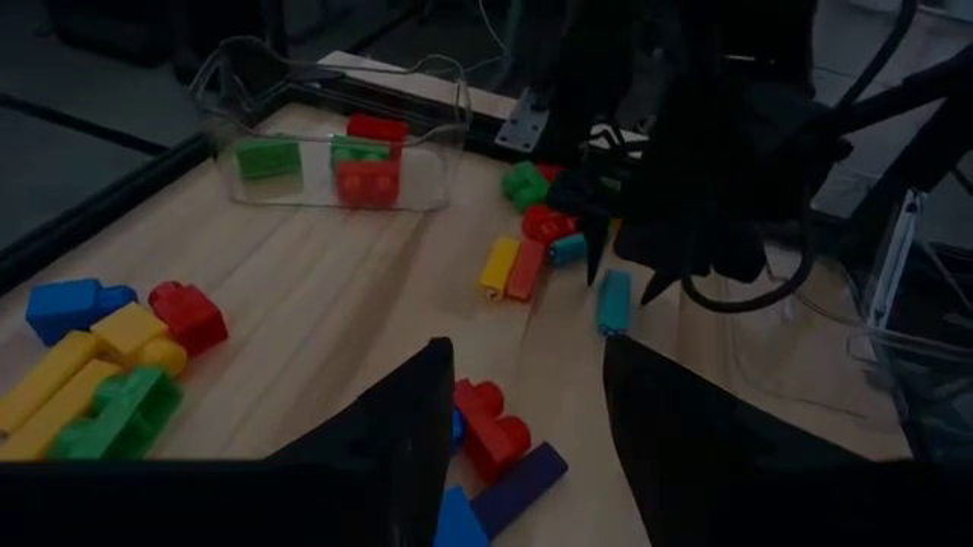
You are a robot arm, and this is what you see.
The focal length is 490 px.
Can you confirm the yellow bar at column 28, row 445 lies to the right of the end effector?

No

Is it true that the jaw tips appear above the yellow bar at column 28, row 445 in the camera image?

Yes

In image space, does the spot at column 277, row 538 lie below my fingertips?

Yes

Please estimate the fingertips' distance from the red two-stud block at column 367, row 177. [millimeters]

Approx. 440 millimetres

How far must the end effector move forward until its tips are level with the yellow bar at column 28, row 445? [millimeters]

Approx. 139 millimetres

